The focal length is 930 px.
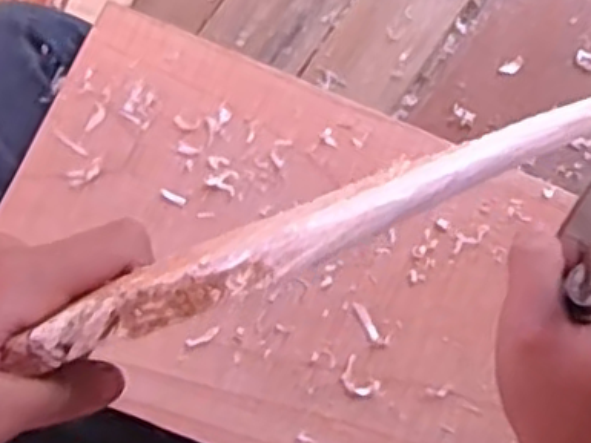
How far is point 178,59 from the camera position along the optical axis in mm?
539

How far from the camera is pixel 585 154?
753mm

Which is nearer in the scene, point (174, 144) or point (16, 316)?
point (16, 316)

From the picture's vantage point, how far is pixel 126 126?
53.0cm

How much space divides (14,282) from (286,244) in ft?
0.319

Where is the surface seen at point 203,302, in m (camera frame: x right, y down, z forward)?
(-0.027, 0.024, 0.283)

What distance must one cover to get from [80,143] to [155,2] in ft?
1.073

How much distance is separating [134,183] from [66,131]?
0.047m

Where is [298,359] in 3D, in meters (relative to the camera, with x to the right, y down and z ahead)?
(0.002, 0.074, 0.499)

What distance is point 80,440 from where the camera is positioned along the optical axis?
0.556 meters

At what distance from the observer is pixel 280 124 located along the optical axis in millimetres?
532

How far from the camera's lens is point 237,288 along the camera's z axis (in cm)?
27.8

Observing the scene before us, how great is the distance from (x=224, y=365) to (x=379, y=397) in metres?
0.084

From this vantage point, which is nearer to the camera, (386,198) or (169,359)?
(386,198)

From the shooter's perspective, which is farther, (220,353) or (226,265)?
(220,353)

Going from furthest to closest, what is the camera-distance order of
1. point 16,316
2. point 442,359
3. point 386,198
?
point 442,359 → point 16,316 → point 386,198

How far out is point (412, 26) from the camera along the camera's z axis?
79.5 cm

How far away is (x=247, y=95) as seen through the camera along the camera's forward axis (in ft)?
1.752

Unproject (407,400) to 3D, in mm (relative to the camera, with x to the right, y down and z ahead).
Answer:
(60, 96, 492)

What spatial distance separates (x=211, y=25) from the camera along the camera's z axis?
0.812 metres

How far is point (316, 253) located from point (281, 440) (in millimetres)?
243

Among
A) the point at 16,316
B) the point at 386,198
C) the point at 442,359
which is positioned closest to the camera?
the point at 386,198

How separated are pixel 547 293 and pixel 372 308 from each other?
0.183 meters
